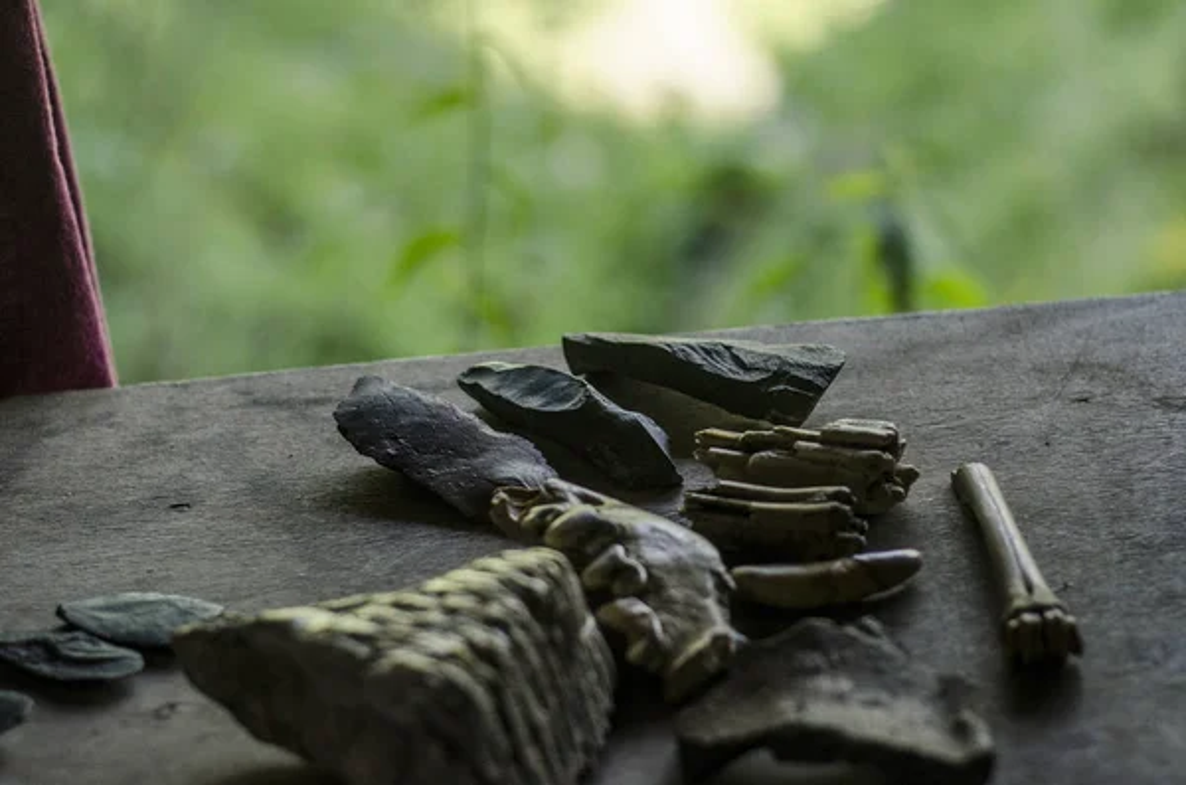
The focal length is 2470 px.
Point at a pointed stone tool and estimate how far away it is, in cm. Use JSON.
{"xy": [437, 445], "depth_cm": 114.4}
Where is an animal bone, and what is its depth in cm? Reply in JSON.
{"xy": [635, 578], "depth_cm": 97.0}
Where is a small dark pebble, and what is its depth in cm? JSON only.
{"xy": [137, 617], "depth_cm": 101.0}
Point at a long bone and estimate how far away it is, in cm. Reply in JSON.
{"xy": [1016, 576], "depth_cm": 99.1}
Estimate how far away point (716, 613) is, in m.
0.96
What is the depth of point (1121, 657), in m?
0.95
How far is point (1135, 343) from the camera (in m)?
1.26
